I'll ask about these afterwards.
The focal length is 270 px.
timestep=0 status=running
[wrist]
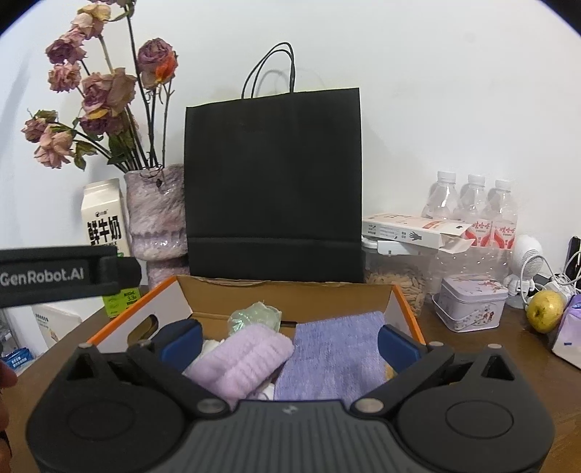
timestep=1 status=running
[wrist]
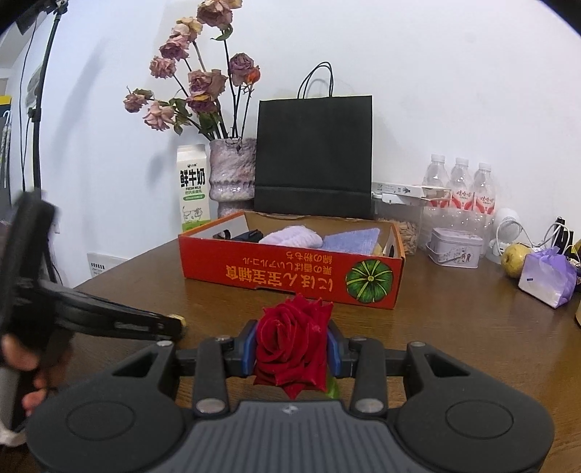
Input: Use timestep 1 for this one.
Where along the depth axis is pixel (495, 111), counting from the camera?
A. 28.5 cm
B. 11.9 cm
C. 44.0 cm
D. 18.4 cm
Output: C
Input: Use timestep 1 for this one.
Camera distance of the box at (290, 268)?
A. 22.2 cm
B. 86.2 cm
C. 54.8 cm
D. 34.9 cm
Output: D
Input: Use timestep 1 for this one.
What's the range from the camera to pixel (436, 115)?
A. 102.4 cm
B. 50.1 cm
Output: B
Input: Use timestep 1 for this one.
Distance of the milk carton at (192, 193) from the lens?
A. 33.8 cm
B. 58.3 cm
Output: B
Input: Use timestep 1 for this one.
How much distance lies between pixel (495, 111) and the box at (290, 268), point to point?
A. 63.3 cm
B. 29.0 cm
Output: A
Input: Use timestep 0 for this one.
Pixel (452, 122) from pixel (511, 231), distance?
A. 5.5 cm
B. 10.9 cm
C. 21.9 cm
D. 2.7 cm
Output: C
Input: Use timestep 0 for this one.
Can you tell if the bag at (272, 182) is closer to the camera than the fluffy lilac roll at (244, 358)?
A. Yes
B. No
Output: B
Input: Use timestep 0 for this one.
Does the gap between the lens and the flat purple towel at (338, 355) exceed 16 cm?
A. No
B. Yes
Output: B
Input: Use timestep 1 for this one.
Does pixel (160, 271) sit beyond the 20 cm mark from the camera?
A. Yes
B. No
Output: A
